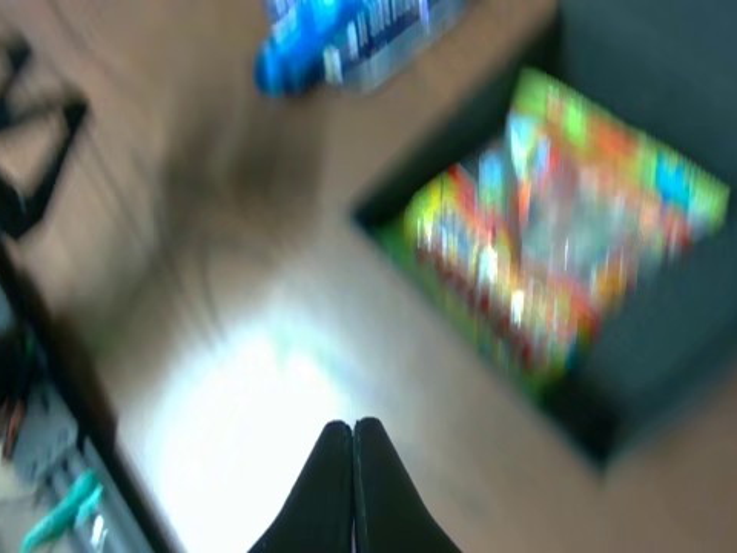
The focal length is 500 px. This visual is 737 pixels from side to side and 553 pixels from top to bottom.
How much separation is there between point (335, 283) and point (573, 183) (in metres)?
0.177

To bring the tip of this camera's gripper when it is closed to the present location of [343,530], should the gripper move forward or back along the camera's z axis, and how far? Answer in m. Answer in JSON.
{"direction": "back", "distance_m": 0.033}

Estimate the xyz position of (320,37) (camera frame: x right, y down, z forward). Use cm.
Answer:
(-3.7, -18.3, 37.8)

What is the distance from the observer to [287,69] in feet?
1.252

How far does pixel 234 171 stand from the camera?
0.418m

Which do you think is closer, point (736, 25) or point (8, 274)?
point (736, 25)

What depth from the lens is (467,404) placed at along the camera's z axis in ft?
1.105

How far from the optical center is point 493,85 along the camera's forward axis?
304 millimetres

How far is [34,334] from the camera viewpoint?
0.418m

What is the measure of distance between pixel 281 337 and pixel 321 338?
33mm

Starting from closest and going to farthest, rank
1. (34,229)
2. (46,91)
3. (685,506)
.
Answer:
(34,229), (685,506), (46,91)

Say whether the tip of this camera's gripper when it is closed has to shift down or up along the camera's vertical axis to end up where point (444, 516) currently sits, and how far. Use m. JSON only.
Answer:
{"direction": "down", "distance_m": 0.123}

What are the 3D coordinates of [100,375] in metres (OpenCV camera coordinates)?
(-0.231, 0.085, 0.418)

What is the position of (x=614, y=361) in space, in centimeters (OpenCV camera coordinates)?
(15.1, 5.2, 31.2)

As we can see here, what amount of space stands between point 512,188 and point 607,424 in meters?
0.157

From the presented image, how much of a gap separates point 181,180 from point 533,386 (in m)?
0.329

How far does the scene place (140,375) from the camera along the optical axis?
40.7 cm

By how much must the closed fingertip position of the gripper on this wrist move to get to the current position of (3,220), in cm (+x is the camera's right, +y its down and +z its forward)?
(-19.1, -6.4, 16.1)

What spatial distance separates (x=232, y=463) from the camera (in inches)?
14.66

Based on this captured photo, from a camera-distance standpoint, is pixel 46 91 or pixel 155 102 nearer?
pixel 155 102

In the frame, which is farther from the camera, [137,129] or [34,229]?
[137,129]

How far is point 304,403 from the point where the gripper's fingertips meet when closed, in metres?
0.281

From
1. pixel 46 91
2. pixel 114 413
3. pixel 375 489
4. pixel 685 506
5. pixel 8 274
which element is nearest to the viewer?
pixel 375 489

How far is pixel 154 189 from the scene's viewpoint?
1.435ft

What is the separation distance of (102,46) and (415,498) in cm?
56.8

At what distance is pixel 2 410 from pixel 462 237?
395mm

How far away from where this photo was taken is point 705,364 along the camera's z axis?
29.8 cm
